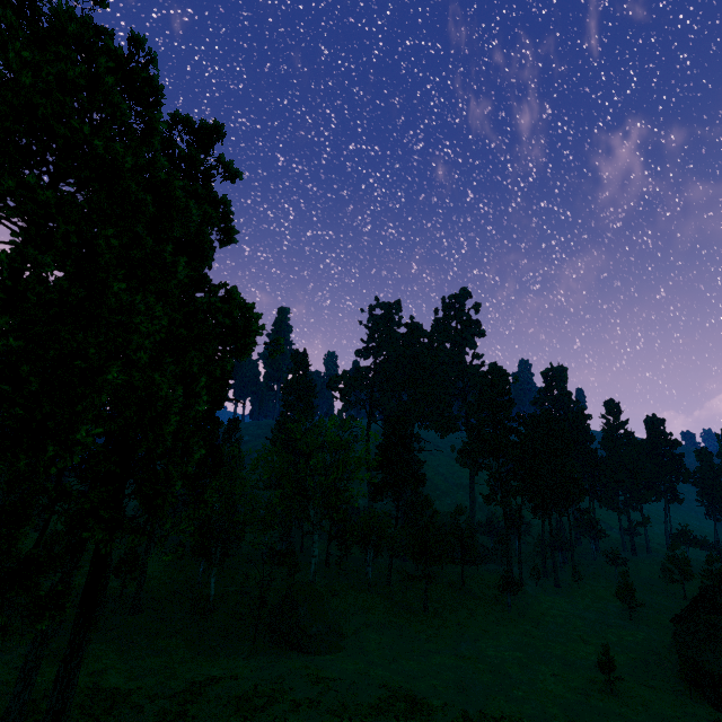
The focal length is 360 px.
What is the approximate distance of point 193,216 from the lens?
12.6m

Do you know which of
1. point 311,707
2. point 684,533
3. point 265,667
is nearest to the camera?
point 311,707

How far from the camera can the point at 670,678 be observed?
35812 millimetres

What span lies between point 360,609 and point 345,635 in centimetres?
509

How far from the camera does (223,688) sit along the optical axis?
90.1ft

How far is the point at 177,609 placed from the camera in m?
40.2

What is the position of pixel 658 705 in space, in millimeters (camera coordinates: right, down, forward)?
(25076, 29073, 30453)

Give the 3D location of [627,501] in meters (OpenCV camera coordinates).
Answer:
(57.51, 30.27, 77.81)

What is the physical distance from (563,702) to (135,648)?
37.8 metres

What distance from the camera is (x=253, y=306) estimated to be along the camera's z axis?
1792 cm

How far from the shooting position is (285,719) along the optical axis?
24.5 metres

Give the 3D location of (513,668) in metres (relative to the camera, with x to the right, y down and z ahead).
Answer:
(14.97, 30.10, 35.34)

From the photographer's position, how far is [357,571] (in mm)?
57156

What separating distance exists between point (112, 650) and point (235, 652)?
10576mm

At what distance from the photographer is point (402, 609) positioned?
150 feet

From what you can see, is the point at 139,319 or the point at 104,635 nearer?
the point at 139,319

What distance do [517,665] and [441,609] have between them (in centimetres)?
1255

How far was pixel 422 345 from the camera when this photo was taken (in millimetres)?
76625

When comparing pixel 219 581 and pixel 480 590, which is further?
pixel 480 590

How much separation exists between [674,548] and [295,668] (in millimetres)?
67449

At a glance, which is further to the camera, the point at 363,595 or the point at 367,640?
the point at 363,595

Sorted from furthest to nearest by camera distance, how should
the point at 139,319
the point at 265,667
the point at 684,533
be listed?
the point at 684,533
the point at 265,667
the point at 139,319

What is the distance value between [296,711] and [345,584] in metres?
24.2
